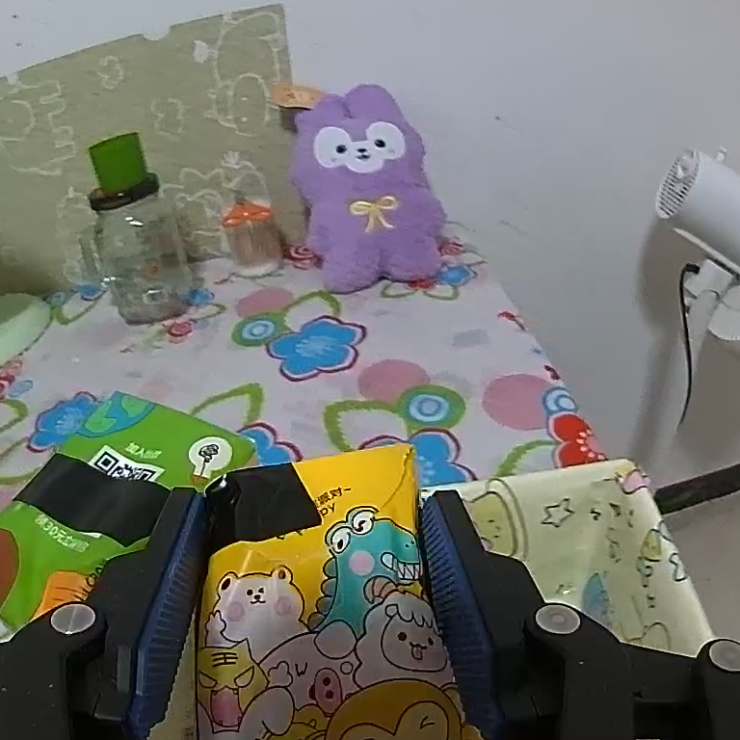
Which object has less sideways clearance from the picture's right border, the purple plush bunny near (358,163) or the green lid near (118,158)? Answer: the purple plush bunny
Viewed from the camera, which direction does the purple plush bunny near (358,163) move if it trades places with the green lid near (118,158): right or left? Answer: left
